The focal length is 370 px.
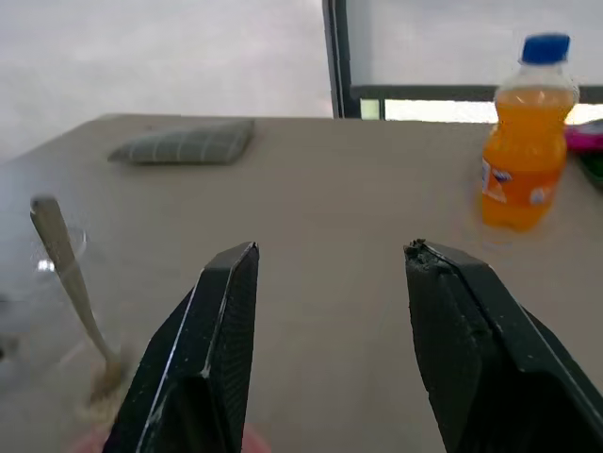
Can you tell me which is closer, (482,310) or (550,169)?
(482,310)

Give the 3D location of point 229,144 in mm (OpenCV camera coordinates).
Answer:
(-98, -118, 551)

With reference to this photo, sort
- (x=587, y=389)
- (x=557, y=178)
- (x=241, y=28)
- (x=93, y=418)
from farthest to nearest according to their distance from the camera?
(x=241, y=28) → (x=557, y=178) → (x=93, y=418) → (x=587, y=389)

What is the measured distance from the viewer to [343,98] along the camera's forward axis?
803mm

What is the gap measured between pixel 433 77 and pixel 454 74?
0.127 ft

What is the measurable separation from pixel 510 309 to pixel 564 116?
28.4 cm

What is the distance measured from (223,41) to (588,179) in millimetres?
755

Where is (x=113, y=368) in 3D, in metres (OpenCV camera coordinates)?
(-0.130, 0.103, 0.264)

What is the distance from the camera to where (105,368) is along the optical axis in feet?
0.87

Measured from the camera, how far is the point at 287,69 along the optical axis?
2.719 feet

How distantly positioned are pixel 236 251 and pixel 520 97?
11.28 inches

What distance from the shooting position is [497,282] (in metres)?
0.07

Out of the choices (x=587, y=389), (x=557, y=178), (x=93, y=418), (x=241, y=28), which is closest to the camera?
(x=587, y=389)

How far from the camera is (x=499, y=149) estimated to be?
0.31 m

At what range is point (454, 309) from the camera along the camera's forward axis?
6.7 cm

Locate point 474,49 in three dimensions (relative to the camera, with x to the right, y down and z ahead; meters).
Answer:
(0.316, -0.310, 0.656)

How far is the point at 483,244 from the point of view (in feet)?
1.07

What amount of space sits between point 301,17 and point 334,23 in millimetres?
84

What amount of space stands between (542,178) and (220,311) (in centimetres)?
31.9

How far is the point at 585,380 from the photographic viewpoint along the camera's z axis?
0.189 ft

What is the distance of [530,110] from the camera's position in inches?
11.00

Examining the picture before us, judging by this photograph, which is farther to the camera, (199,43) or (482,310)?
(199,43)

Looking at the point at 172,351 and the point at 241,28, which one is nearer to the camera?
the point at 172,351
